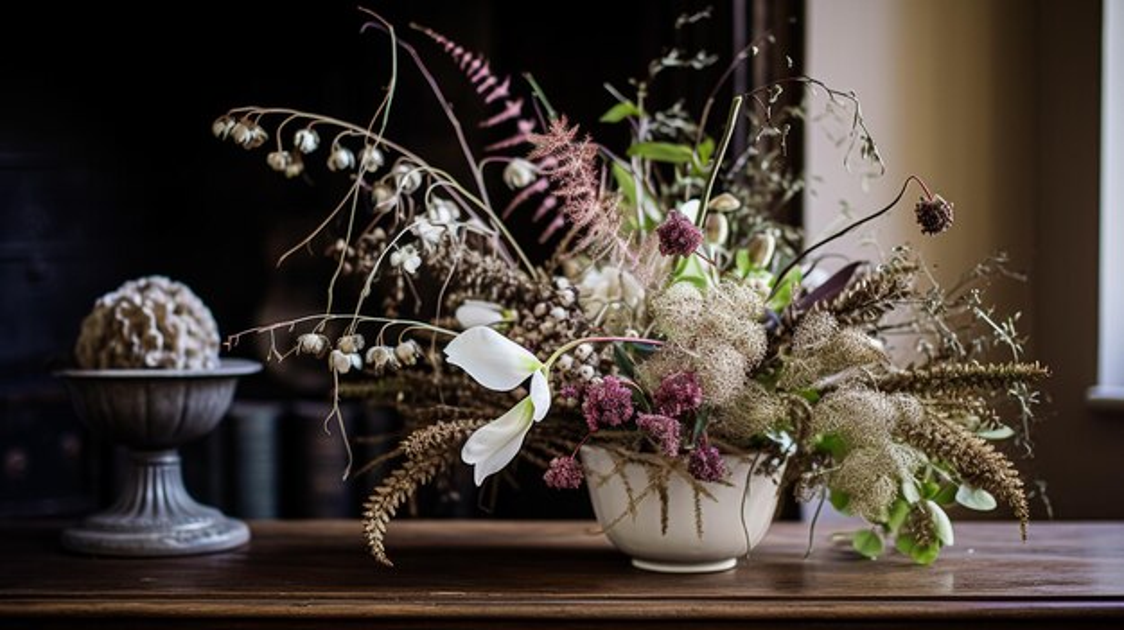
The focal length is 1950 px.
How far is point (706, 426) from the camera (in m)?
1.465
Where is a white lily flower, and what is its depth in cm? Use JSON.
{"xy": [500, 377], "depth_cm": 141.0}
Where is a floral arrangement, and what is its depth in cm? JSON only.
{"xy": [645, 304], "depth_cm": 154.6}
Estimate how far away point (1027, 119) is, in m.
2.146
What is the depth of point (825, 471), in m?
1.473
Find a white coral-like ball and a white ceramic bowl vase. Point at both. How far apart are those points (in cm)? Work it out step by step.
White coral-like ball: at (149, 329), depth ~ 162.4 cm
White ceramic bowl vase: at (681, 533), depth ~ 150.7 cm
Gap across the image ~ 46.2 cm
Depth gap = 162.4 - 150.7 = 11.7 cm
Distance = sqrt(gap across the image**2 + depth gap**2) = sqrt(46.2**2 + 11.7**2) = 47.7 cm
